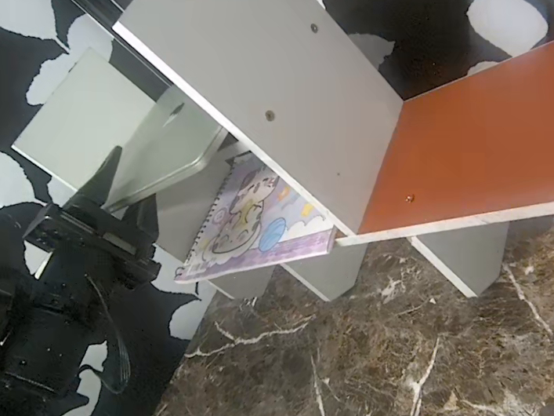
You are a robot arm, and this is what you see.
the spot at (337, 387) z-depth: 54.5 centimetres
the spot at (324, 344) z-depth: 60.0 centimetres
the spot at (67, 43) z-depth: 85.5 centimetres
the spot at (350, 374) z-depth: 54.1 centimetres
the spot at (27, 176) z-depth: 80.7 centimetres
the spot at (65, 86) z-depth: 65.1 centimetres
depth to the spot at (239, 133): 40.3 centimetres
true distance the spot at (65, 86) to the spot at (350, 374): 45.2 centimetres
